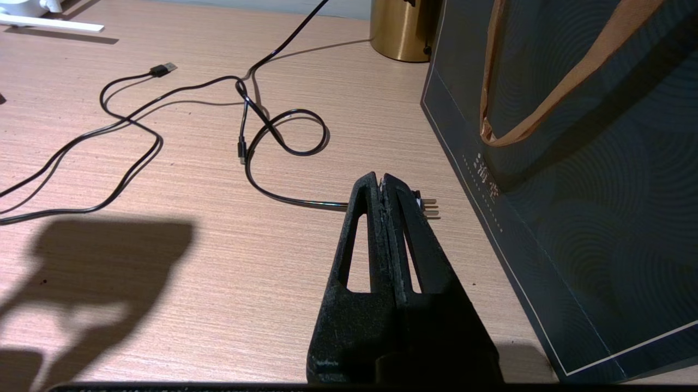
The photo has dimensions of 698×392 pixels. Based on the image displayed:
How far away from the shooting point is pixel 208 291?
292 mm

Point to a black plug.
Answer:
(428, 207)

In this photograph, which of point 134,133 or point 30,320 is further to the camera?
point 134,133

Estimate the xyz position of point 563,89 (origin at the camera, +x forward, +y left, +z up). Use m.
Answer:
(0.176, -0.107, 0.054)

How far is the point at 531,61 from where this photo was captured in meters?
0.23

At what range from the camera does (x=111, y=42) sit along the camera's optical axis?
519 millimetres

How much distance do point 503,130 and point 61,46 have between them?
24.09 inches

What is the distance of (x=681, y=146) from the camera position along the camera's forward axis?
0.509ft

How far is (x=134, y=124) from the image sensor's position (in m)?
0.41

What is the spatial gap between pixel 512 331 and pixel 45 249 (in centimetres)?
41.1

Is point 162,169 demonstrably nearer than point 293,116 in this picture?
Yes

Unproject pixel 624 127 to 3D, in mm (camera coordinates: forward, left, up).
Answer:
(181, -142, 36)

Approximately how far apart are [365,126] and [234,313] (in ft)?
0.84

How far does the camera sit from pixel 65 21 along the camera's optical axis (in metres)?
0.52

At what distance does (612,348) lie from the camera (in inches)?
8.32

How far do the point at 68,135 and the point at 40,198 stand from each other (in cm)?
9.2

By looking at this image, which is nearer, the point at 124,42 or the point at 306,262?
the point at 306,262

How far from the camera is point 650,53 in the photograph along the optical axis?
0.16 meters
